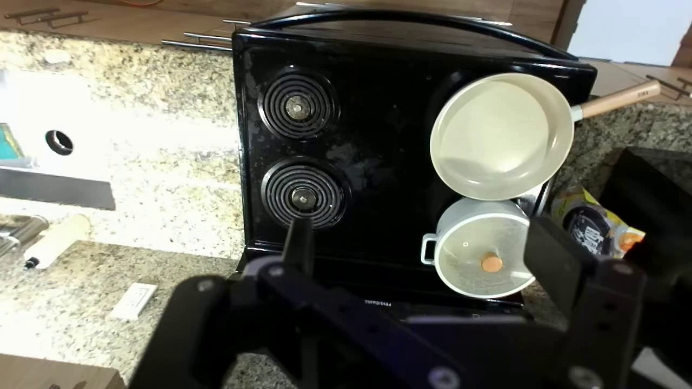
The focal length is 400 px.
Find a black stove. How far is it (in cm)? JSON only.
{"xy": [379, 108], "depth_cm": 87.2}
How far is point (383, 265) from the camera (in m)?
1.06
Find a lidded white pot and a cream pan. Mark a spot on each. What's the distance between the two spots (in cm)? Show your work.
Lidded white pot: pixel (476, 238), depth ≈ 89.7 cm
Cream pan: pixel (500, 130), depth ≈ 85.2 cm
Difference in the image plane ≈ 24.1 cm
Depth difference = 89.7 - 85.2 = 4.5 cm
Distance = sqrt(difference in the image plane^2 + depth difference^2) = sqrt(24.1^2 + 4.5^2) = 24.5 cm
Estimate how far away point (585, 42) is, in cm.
146.6
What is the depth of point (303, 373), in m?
0.10
